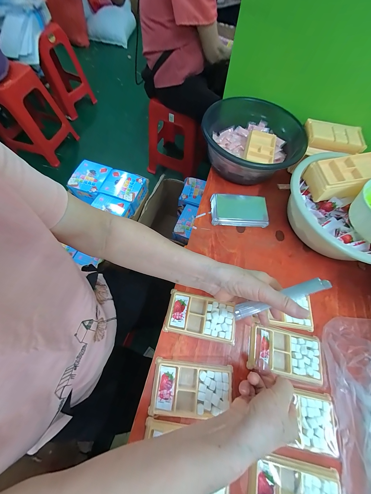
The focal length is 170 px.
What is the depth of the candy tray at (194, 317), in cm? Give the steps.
Opposite edges: (167, 309), (235, 323)
Actual span ≈ 13.7 cm
Span in pixels = √((235 - 167)² + (323 - 309)²) = 69 px
Depth = focal length · actual span / span in pixels = 170 · 13.7 / 69 = 33.8 cm
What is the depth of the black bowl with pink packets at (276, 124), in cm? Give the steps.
Opposite edges: (204, 138), (307, 139)
Actual span ≈ 28.4 cm
Span in pixels = √((307 - 204)² + (139 - 138)²) = 103 px
Depth = focal length · actual span / span in pixels = 170 · 28.4 / 103 = 46.9 cm
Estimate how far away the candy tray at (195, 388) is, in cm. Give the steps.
Opposite edges: (152, 388), (232, 388)
Actual span ≈ 13.6 cm
Span in pixels = 232 - 152 = 80 px
Depth = focal length · actual span / span in pixels = 170 · 13.6 / 80 = 28.9 cm
